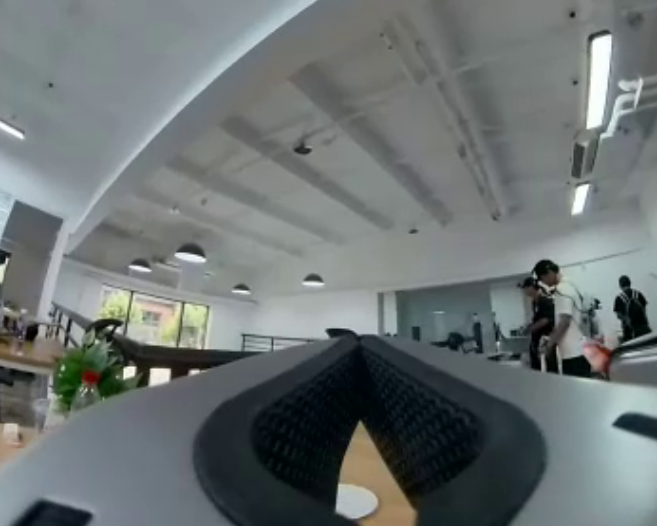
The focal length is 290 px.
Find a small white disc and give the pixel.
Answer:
(356, 500)

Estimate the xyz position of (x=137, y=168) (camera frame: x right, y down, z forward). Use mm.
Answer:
(-1489, -665, 1937)

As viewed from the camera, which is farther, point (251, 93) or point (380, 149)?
point (380, 149)

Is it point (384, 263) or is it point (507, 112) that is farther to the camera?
point (384, 263)

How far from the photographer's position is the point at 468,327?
5610 mm

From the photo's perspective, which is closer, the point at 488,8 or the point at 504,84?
the point at 488,8

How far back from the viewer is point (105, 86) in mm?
2691

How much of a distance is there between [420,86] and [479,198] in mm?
3443

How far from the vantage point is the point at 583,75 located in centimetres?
188.3

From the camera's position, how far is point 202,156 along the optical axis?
4.293 m

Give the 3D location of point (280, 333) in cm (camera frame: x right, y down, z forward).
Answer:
(-117.8, 172.4, 709.3)

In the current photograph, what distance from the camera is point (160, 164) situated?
6.132 ft

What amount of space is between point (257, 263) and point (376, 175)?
14.257 feet

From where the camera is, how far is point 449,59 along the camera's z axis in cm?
205.9

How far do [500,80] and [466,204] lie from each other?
10.846ft

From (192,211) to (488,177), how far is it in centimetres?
571.0

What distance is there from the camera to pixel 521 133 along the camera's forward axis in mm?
2993

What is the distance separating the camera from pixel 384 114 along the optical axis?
3.152 meters
